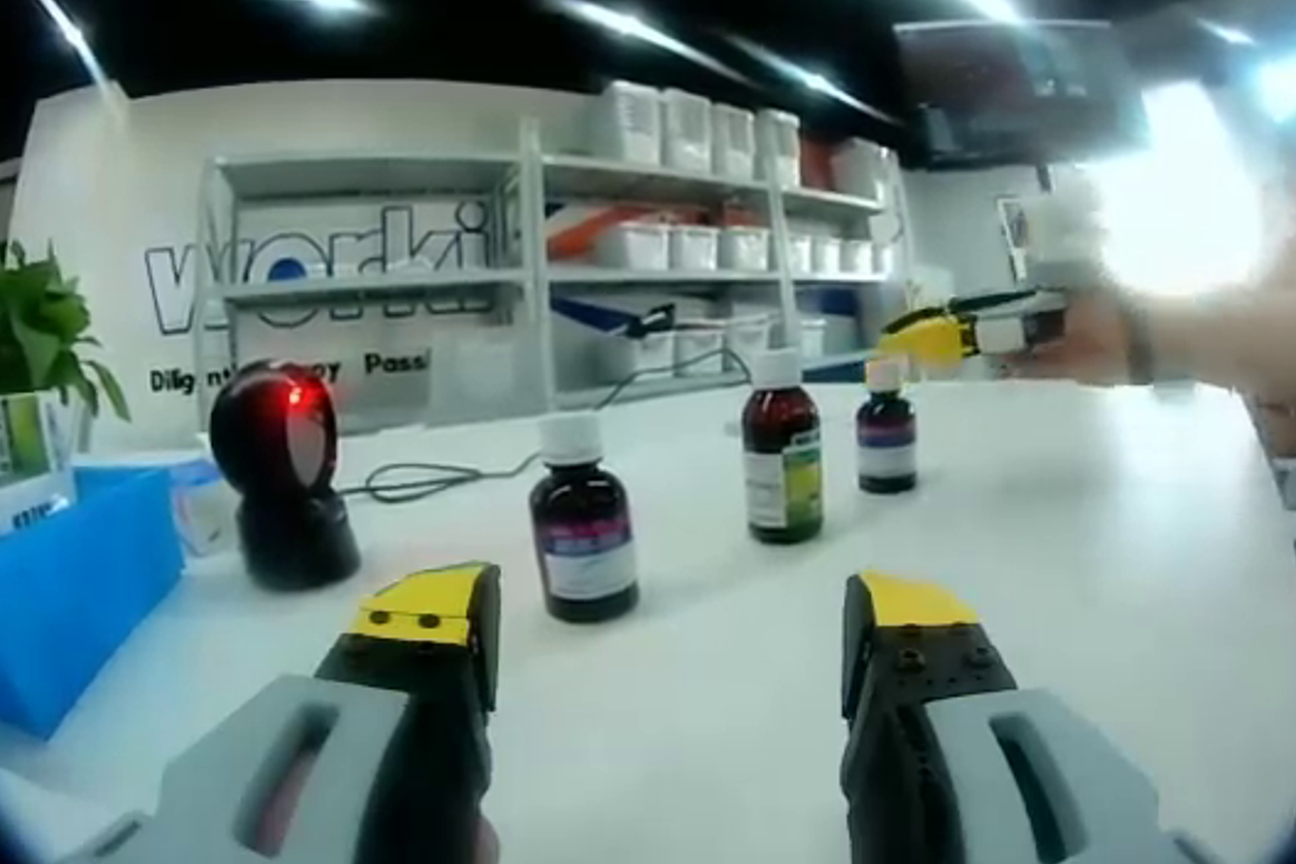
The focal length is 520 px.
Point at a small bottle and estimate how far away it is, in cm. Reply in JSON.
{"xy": [585, 551], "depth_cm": 21.8}
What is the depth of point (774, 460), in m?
0.29
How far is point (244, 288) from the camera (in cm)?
170.2
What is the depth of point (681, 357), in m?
2.53
